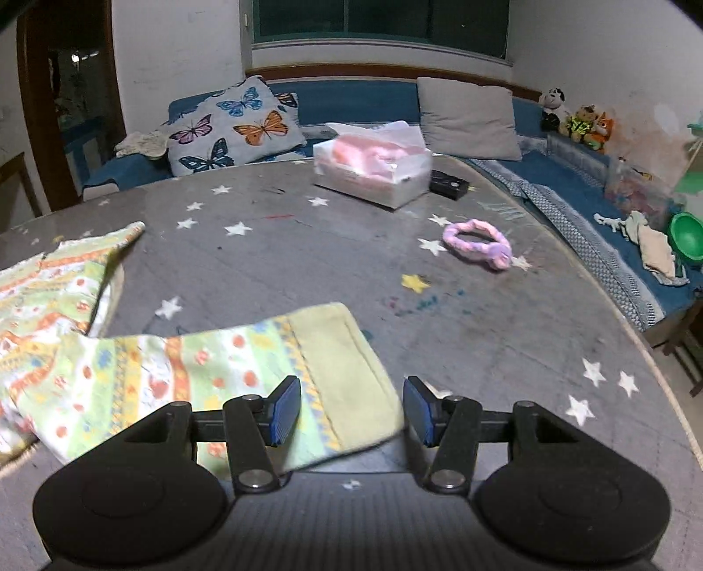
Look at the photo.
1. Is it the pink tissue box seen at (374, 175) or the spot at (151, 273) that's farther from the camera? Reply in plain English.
Looking at the pink tissue box seen at (374, 175) and the spot at (151, 273), the one further back is the pink tissue box seen at (374, 175).
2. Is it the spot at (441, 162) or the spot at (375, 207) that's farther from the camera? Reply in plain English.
Looking at the spot at (441, 162) and the spot at (375, 207), the one further back is the spot at (441, 162).
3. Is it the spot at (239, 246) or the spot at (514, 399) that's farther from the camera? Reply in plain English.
Looking at the spot at (239, 246) and the spot at (514, 399), the one further back is the spot at (239, 246).
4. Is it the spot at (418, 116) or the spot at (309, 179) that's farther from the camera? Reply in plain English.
Looking at the spot at (418, 116) and the spot at (309, 179), the one further back is the spot at (418, 116).
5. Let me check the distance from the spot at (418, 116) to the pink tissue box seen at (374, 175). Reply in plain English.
Straight-line distance, the spot at (418, 116) to the pink tissue box seen at (374, 175): 161 centimeters.
